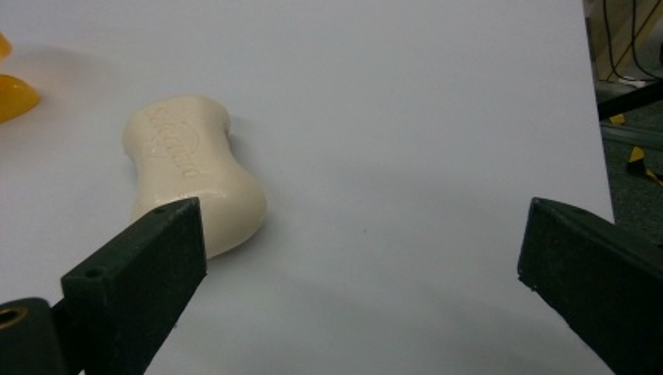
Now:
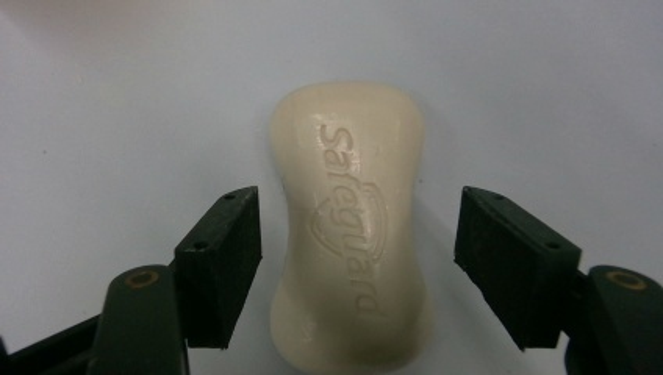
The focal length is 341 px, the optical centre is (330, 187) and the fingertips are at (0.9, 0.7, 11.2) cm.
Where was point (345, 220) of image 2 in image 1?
[167, 142]
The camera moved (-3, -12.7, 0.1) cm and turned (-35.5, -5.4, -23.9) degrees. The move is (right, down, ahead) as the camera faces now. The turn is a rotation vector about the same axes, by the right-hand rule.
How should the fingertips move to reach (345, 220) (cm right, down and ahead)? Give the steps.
In image 1: (167, 142)
Lens distortion: small
With the camera's turn undone = (167, 142) rotated by (35.5, 5.4, 23.9) degrees = (244, -210)
Disparity in y = -210 - 220 = -430 px
Pixels from centre = -210 - 187 = -397 px
Depth = (focal length · move down - pixels from centre · move ahead) / disparity = (341 · (-12.7) - (-397) · 0.1) / (-430) = (-4330.7 - (-39.7)) / (-430) = -4291 / (-430) = 10.0 cm
Right of the camera = (x - centre x) · depth / focal length = (345 - 330) · 10.0 / 341 = 0.4 cm
Down from the camera = (y - centre y) · depth / focal length = (220 - 187) · 10.0 / 341 = 1.0 cm
From the fingertips = (right, down, depth) - fingertips = (0.4, 1.0, 10.0) - (0.9, 0.7, 11.2) = (-0.5, 0.3, -1.2) cm
Would the fingertips close on that exact spot? yes
